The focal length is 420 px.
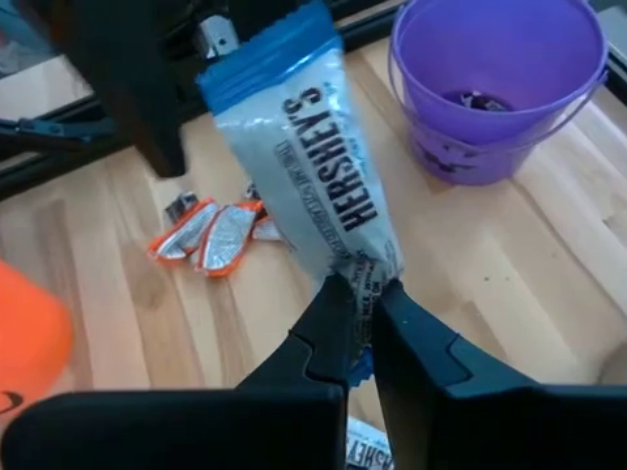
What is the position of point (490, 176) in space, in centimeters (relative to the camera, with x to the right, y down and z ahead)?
(15.3, -5.0, 36.0)

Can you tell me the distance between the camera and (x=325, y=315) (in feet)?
0.27

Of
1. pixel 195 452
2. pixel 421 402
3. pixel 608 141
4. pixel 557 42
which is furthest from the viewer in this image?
pixel 608 141

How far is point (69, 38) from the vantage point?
0.09m

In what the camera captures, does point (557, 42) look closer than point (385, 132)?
Yes

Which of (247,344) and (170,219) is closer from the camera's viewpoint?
(247,344)

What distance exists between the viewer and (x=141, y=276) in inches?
15.39

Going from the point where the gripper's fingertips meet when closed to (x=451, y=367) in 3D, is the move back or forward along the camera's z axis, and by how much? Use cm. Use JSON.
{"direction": "back", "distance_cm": 4.5}

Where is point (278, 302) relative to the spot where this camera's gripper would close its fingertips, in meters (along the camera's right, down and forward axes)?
(-0.044, 0.038, 0.251)

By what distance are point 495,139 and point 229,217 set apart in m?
0.22

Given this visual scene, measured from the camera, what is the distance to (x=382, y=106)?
1.415 ft

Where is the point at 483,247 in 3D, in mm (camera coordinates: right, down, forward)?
(144, 10, 351)

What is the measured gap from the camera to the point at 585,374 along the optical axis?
298 mm

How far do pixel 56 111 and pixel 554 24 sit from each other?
492mm

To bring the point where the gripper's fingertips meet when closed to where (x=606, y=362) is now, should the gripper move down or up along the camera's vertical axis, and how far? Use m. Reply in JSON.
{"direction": "down", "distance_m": 0.075}

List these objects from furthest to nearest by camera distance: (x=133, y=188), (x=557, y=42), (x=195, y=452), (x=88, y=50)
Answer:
(x=133, y=188)
(x=557, y=42)
(x=88, y=50)
(x=195, y=452)

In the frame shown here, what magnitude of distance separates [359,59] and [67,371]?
412mm

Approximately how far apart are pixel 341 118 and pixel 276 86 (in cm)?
1.6

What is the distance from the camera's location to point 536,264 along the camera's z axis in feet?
1.11

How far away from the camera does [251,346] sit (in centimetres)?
34.7

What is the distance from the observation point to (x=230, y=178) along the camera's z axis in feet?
1.39

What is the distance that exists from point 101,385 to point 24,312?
0.277ft

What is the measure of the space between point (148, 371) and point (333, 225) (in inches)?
12.12

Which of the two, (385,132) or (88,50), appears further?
(385,132)

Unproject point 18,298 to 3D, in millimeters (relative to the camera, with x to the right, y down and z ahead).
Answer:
(-214, 46, 317)

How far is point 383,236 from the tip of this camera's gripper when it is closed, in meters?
0.02

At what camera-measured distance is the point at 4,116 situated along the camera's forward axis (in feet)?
1.68
